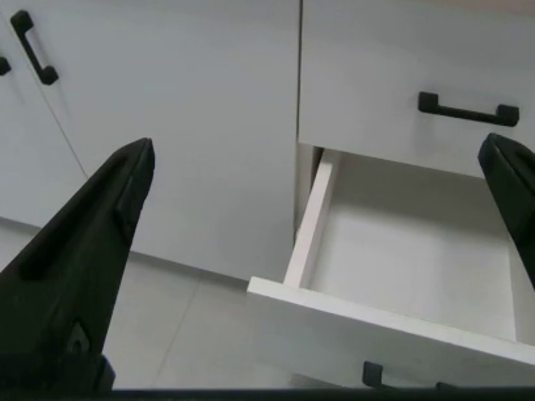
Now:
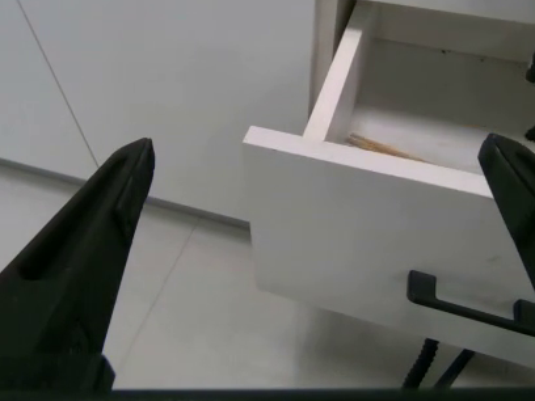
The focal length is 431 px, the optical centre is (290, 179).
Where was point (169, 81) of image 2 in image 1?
[181, 186]
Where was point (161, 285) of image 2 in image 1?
[174, 334]
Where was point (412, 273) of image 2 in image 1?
[366, 363]
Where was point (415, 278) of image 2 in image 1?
[367, 367]
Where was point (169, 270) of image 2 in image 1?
[180, 321]
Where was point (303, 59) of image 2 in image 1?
[288, 180]
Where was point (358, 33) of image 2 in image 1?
[329, 166]
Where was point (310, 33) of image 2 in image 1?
[292, 165]
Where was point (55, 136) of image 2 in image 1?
hidden
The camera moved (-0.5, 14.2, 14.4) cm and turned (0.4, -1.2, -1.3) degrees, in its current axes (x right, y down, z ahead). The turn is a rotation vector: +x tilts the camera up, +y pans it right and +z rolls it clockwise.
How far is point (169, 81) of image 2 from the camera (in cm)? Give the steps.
Match in image 1: (181, 186)
Lens distortion: small
Corrected for the turn = (181, 186) rotated by (-0.4, 1.2, 1.3) degrees = (190, 187)
Disparity in y = 187 - 81 = 106 px
Pixels from centre = 187 - 179 = 8 px
Depth = (focal length * move down - pixels from centre * move ahead) / disparity = (431 * 14.2 - 8 * 14.4) / 106 = (6120.2 - 115.2) / 106 = 6005 / 106 = 56.7 cm
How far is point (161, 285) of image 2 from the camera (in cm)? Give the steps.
Match in image 1: (174, 334)
Lens distortion: small
Corrected for the turn = (174, 334) rotated by (-0.4, 1.2, 1.3) degrees = (180, 334)
Disparity in y = 334 - 285 = 49 px
Pixels from centre = 334 - 179 = 155 px
Depth = (focal length * move down - pixels from centre * move ahead) / disparity = (431 * 14.2 - 155 * 14.4) / 49 = (6120.2 - 2232) / 49 = 3888.2 / 49 = 79.4 cm
